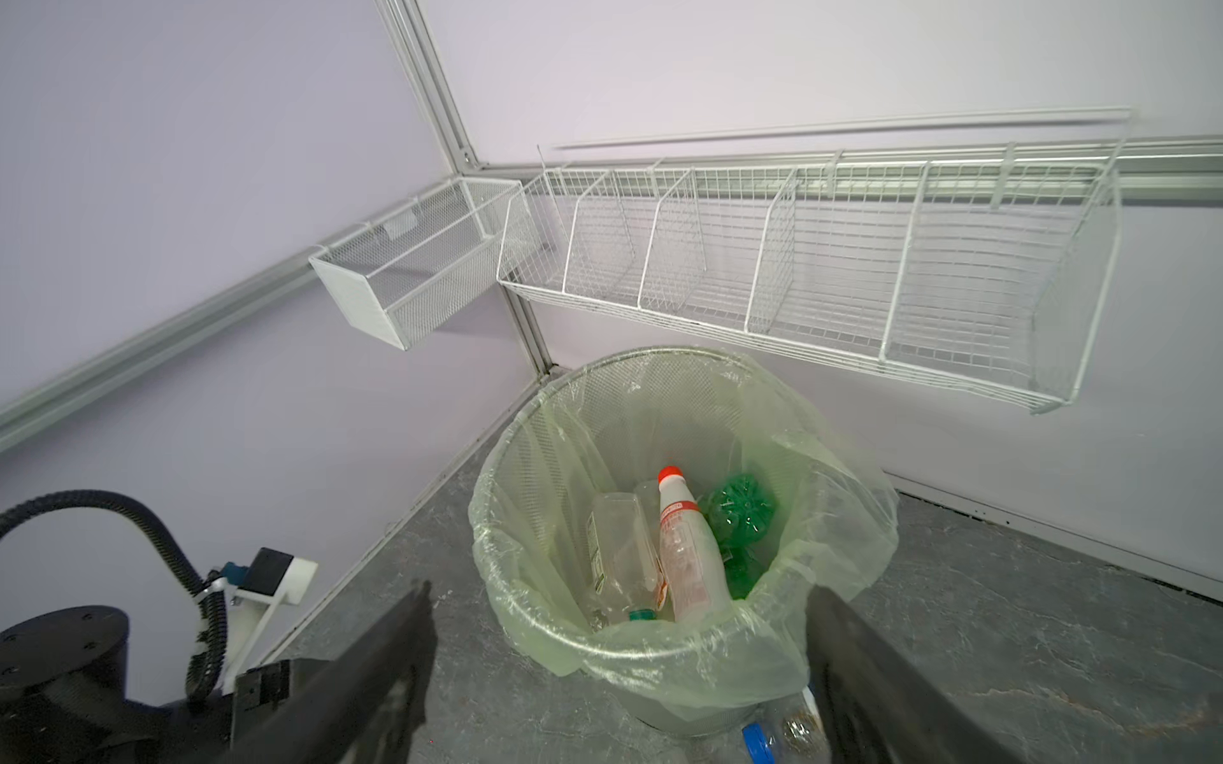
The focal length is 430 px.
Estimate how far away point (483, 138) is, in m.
0.68
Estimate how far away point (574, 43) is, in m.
0.51
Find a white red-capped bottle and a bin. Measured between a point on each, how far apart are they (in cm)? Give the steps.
White red-capped bottle: at (690, 555), depth ~ 35.8 cm
Bin: at (694, 409), depth ~ 44.7 cm
Gap in the image plane ~ 10.7 cm
Depth gap = 44.7 - 35.8 = 8.9 cm
Distance = sqrt(gap in the image plane**2 + depth gap**2) = sqrt(10.7**2 + 8.9**2) = 13.9 cm
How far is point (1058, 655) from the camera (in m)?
0.41
